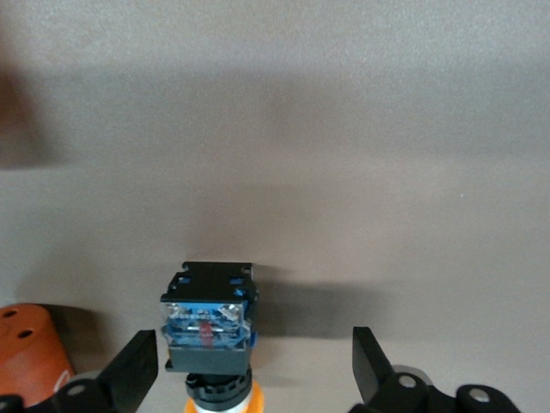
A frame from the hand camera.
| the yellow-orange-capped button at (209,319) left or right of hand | left |
